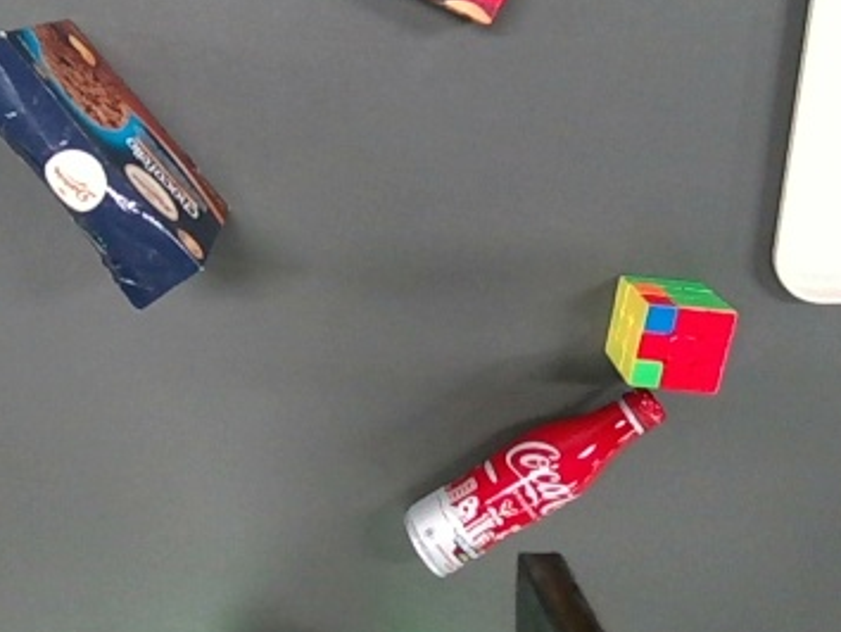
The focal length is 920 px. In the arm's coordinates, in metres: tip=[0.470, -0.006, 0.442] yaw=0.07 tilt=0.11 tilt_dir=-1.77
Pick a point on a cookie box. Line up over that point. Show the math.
Cookie box: pixel (96, 162)
Going straight down, the gripper lands at: (301, 171)
Error right in the image ≈ -0.090 m
Error up in the image ≈ 0.026 m
Image right, in the arm's axes = (cos(yaw), sin(yaw)) = (cos(0.07), sin(0.07)) = (0.998, 0.070)
Image up, in the arm's axes = (-sin(yaw), cos(yaw)) = (-0.070, 0.998)
Move = error right × image right + error up × image up = -0.090 × (0.998, 0.070) + 0.026 × (-0.070, 0.998) = (-0.092, 0.020) m
Goal = tip + move = (0.470, -0.006) + (-0.092, 0.020) = (0.378, 0.014) m
Distance to move = √((-0.092)² + 0.020²) = 0.094 m
Lined up already (within 0.02 m)? 0.094 ≥ 0.02, so no
